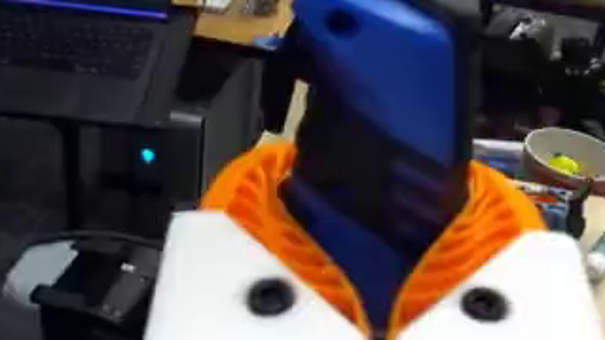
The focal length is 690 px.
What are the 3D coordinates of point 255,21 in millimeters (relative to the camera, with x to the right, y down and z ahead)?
(-106, -334, 1551)

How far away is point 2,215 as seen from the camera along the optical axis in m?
2.052

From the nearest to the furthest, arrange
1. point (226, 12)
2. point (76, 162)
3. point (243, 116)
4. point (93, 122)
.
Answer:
point (93, 122)
point (76, 162)
point (226, 12)
point (243, 116)

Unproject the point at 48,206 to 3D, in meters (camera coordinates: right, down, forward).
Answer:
(-0.734, 0.100, 2.109)

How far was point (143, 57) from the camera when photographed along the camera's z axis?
1101 millimetres

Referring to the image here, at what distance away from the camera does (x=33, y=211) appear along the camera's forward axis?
81.87 inches

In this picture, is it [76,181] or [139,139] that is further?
[139,139]

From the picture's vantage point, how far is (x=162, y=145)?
166.7 cm

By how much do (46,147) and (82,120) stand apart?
1422 mm

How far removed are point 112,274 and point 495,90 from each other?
7.355ft

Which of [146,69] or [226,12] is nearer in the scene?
[146,69]

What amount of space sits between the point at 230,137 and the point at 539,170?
94.4 cm

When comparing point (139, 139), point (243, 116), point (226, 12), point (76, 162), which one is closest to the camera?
point (76, 162)

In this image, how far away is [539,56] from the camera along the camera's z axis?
259.2 centimetres

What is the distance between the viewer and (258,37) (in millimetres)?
1488

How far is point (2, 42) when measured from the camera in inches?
43.35

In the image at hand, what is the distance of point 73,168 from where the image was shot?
1.241m

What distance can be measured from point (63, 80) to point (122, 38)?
11.8cm

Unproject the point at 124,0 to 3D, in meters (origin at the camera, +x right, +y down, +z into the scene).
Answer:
(-0.292, -0.279, 1.150)

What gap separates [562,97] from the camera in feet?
8.189

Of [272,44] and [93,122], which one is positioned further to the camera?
[272,44]

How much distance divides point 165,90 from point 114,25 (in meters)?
0.163

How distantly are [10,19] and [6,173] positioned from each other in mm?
1185
